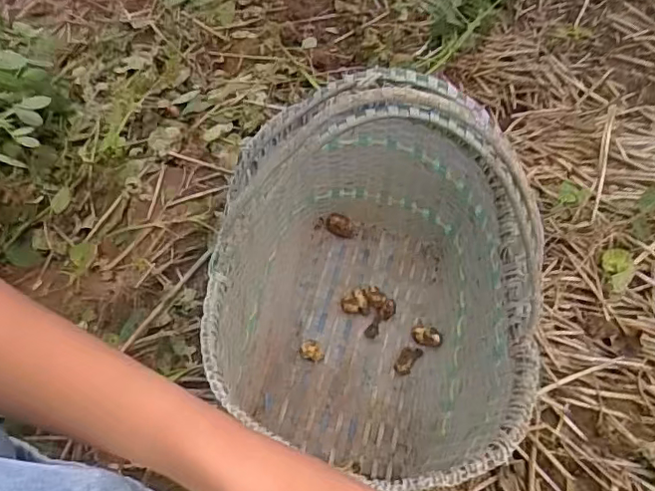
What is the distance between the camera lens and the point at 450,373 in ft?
1.737

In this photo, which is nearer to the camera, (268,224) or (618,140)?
(268,224)

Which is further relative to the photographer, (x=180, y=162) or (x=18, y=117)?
(x=180, y=162)

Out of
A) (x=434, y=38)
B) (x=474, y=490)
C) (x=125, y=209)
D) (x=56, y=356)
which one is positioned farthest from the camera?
(x=434, y=38)

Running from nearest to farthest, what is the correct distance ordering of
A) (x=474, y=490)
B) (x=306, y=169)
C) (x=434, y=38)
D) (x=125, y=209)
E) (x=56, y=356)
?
1. (x=56, y=356)
2. (x=474, y=490)
3. (x=306, y=169)
4. (x=125, y=209)
5. (x=434, y=38)

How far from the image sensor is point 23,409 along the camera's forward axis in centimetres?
25.3

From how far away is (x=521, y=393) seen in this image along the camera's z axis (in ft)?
1.309

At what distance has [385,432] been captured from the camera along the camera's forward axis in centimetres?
52.9

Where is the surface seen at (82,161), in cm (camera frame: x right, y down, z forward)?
(-34.3, -11.7, 77.9)

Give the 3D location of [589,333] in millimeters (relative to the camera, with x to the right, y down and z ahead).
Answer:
(287, 96, 607)

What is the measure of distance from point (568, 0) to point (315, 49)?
418mm

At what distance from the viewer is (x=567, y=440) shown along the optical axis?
552 millimetres

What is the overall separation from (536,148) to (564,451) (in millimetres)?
368

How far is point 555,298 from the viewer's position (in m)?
0.607

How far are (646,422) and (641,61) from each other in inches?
20.72

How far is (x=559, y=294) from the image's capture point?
1.998 feet

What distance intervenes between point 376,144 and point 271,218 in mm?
131

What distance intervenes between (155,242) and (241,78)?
32.9 centimetres

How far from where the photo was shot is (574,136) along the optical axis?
712 millimetres

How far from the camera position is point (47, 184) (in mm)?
780

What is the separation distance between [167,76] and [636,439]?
788 millimetres

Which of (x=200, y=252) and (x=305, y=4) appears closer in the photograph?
(x=200, y=252)

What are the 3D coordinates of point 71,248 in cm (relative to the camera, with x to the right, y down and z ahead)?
(-31.9, 0.4, 69.2)
